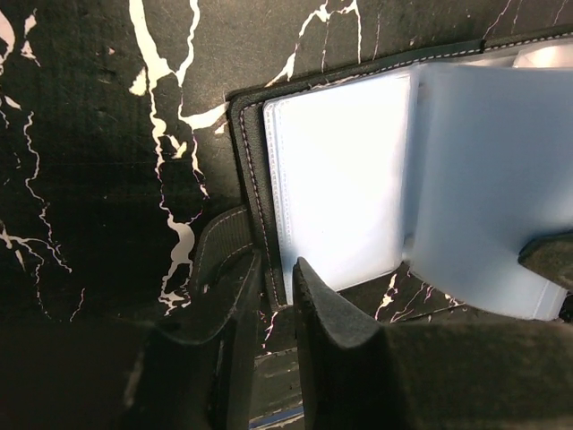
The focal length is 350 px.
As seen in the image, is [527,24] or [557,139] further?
[527,24]

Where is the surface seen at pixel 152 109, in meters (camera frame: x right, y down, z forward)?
(-0.038, -0.032, 0.105)

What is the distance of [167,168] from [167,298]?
2.24 inches

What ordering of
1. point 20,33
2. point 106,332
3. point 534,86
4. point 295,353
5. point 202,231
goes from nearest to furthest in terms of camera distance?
point 106,332, point 20,33, point 534,86, point 202,231, point 295,353

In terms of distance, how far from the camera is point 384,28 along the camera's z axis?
12.4cm

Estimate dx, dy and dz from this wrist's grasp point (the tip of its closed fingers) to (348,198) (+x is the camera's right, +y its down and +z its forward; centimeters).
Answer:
(3.0, -2.7, -0.2)

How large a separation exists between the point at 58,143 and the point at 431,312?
0.822ft

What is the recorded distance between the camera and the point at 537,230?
0.118 m

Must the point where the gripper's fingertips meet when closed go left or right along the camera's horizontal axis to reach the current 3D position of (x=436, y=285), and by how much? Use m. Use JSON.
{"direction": "right", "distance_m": 0.074}

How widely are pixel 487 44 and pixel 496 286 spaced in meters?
0.100

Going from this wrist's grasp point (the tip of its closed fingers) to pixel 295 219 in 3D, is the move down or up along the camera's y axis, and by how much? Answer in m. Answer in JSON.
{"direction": "up", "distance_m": 0.018}

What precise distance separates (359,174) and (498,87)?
0.055 meters

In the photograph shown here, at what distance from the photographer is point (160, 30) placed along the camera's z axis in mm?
96

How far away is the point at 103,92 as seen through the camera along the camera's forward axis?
97mm

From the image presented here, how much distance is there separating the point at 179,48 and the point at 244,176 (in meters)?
0.046

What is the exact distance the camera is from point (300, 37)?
113 millimetres

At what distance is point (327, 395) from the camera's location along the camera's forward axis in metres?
0.059

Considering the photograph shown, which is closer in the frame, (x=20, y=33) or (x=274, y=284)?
(x=20, y=33)

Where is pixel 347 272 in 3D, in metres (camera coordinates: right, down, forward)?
(0.032, 0.027, 0.169)

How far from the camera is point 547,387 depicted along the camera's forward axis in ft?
0.100

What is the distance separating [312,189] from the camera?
0.139 metres

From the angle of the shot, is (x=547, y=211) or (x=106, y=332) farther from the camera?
(x=547, y=211)

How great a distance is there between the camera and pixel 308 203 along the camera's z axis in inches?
5.56

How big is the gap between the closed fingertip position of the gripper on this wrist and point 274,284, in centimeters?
1.5

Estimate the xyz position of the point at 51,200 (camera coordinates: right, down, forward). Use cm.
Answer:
(-6.9, -0.5, 10.5)

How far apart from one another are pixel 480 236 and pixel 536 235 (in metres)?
0.019

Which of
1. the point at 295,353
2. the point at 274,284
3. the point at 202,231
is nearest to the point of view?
the point at 202,231
